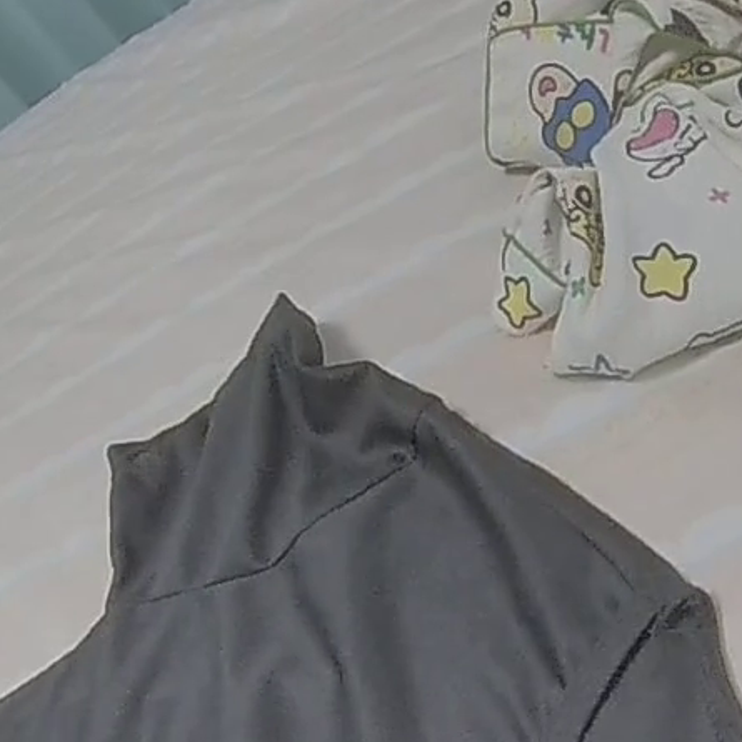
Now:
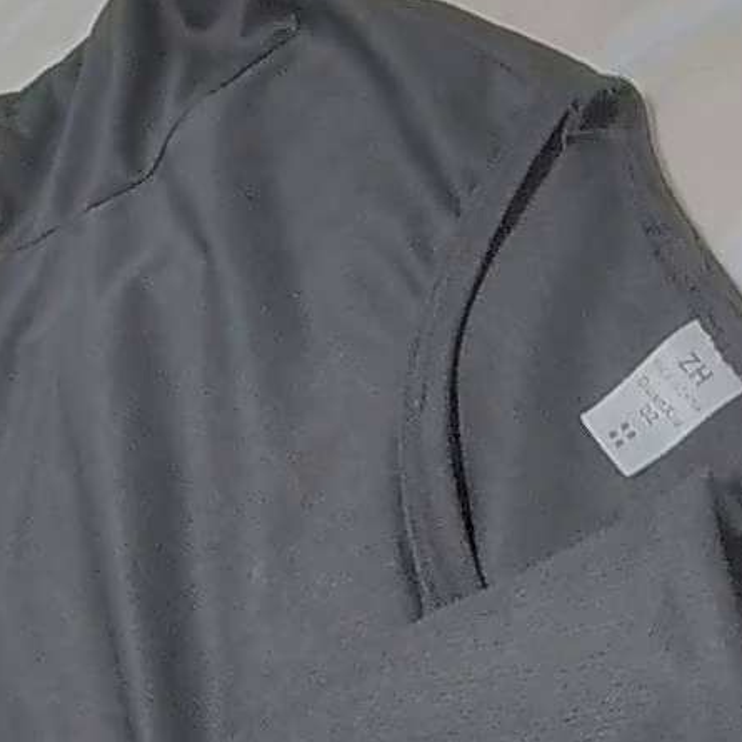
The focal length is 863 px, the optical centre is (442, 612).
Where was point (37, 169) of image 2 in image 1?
[159, 523]
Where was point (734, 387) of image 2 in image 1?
out of view
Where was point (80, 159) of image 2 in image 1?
[206, 529]
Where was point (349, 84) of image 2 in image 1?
[463, 530]
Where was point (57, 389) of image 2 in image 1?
out of view
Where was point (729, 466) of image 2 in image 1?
out of view
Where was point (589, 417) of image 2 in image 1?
out of view
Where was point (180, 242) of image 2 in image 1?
[312, 651]
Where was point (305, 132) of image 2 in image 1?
[426, 572]
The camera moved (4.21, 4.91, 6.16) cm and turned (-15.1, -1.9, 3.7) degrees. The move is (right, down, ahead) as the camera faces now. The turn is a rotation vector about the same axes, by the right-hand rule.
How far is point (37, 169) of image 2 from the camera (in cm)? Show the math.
In image 1: (159, 523)
Lens distortion: too large to triangulate
Estimated depth ≈ 31.2 cm
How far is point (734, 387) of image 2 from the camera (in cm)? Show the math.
In image 1: out of view, so can't triangulate
Estimated depth ≈ 16.8 cm
